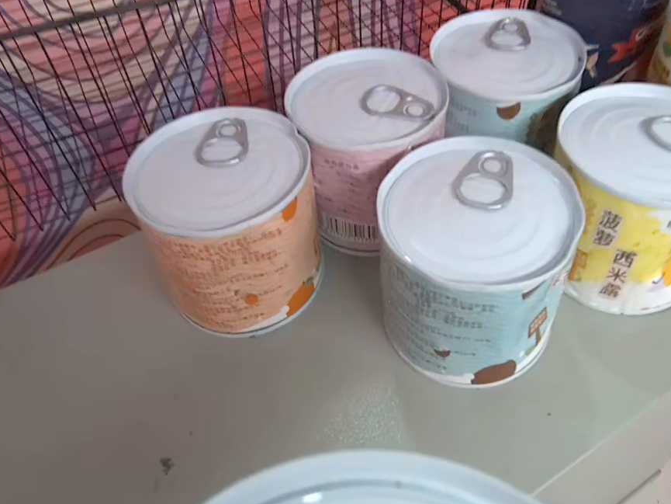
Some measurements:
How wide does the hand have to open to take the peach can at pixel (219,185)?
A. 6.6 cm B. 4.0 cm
A
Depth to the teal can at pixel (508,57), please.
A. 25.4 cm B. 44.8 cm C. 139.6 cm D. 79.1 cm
A
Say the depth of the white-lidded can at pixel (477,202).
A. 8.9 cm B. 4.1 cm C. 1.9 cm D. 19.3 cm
D
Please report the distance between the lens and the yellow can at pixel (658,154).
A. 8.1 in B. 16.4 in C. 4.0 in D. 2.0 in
A
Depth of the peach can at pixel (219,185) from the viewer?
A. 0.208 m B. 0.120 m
A
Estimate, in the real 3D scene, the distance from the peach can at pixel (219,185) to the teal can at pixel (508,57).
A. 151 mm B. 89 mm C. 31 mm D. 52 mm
A
